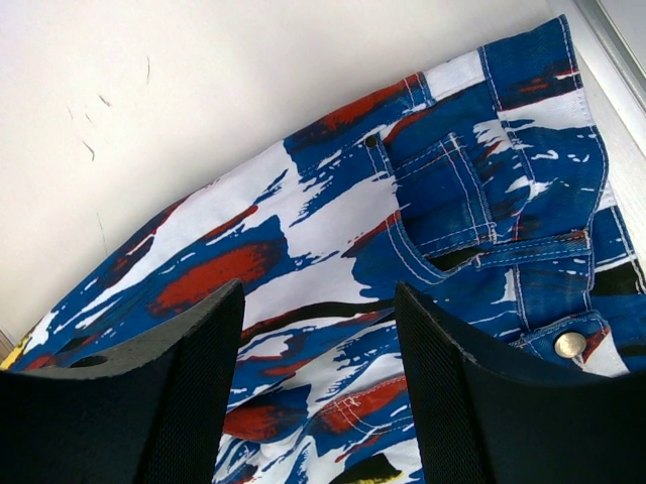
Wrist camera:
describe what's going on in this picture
a patterned garment in blue, white and red, with some black and a bit of yellow, is lying folded and rumpled on a pale surface. it has visible stitching, pockets, belt loops and a metal button at the waistband. two dark gripper fingers reach in from the bottom of the view, over part of the fabric.
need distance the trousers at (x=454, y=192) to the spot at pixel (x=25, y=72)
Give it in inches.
12.9 inches.
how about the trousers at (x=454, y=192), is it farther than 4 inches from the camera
Yes.
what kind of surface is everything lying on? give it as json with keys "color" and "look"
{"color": "white", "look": "flat and smooth with a few dark scuff marks"}
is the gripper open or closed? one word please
open
